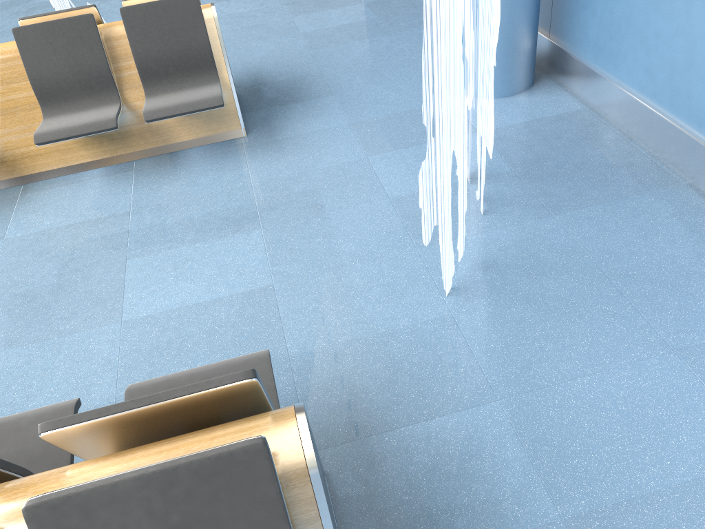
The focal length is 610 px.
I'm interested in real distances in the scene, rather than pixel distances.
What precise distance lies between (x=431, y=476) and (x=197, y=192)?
92.1 inches

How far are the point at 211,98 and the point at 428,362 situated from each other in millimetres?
2244

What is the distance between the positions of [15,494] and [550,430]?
1.69 meters

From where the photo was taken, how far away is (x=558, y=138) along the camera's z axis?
374 cm

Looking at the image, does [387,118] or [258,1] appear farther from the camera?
[258,1]

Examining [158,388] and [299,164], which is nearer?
[158,388]

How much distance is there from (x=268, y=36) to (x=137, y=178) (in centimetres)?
246

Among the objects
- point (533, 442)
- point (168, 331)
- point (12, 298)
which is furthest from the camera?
point (12, 298)

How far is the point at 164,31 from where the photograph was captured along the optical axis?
3872 mm

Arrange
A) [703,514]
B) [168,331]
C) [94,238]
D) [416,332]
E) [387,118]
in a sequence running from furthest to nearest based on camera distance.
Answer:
[387,118] → [94,238] → [168,331] → [416,332] → [703,514]

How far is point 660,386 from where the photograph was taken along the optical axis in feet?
7.51

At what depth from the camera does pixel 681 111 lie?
126 inches

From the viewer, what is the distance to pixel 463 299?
2763 millimetres

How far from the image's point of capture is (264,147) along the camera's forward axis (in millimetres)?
4069

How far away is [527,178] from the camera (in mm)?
3443

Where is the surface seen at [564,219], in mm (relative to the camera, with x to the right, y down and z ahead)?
(1082, -230, 3121)

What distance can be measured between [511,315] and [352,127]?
6.57 feet

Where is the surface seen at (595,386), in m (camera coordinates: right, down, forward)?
(0.92, 0.46, 2.32)

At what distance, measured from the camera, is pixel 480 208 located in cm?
325

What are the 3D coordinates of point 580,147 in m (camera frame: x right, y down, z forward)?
(1.36, -0.70, 3.63)

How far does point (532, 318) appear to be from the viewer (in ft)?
8.61

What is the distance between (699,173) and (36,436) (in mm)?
3200
